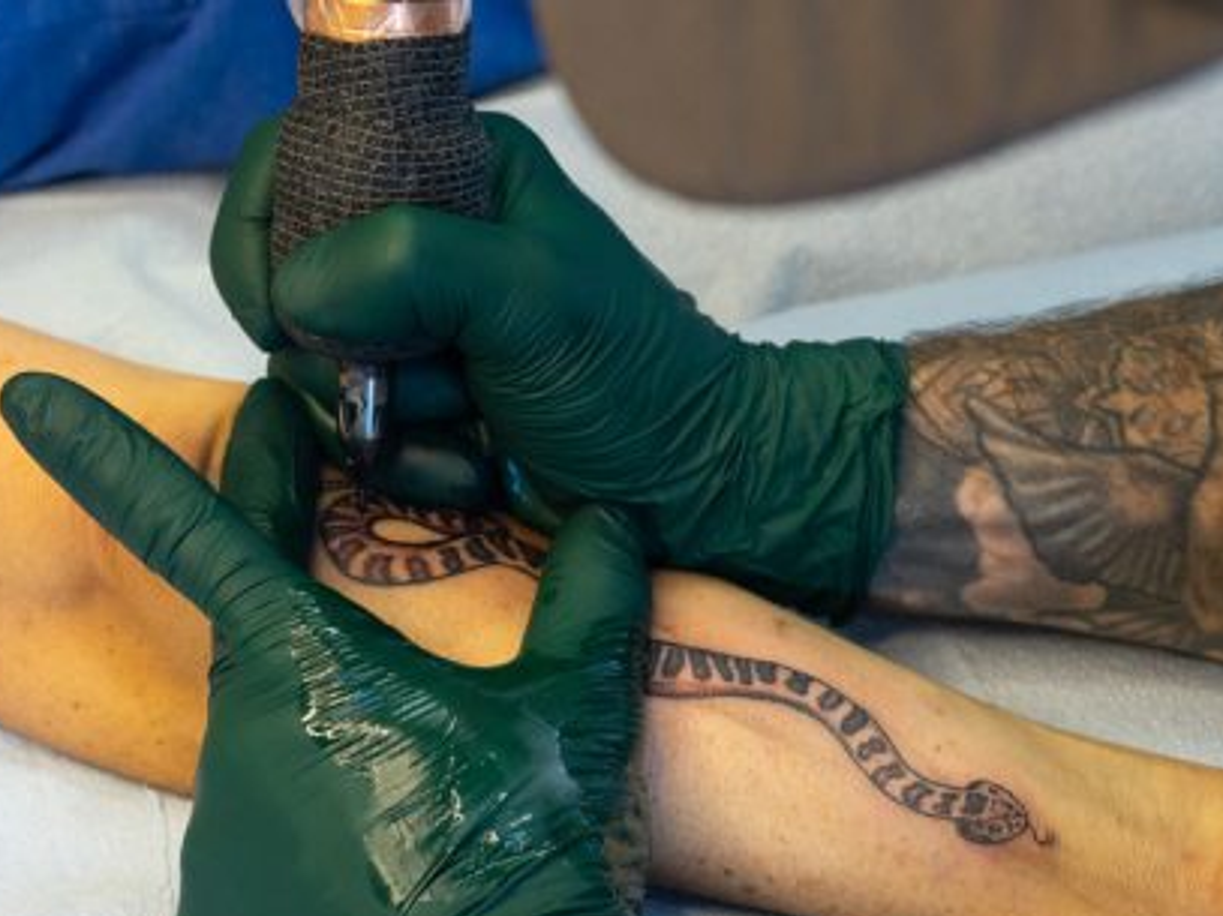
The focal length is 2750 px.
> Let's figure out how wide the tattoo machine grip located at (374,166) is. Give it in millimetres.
49 millimetres.
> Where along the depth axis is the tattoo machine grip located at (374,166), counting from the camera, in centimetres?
63.4 centimetres.
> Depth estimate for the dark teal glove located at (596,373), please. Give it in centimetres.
68.0 centimetres.
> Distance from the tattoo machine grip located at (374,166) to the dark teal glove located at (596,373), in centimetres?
8.5 centimetres.
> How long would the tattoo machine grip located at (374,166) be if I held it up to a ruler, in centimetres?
10.6 centimetres.
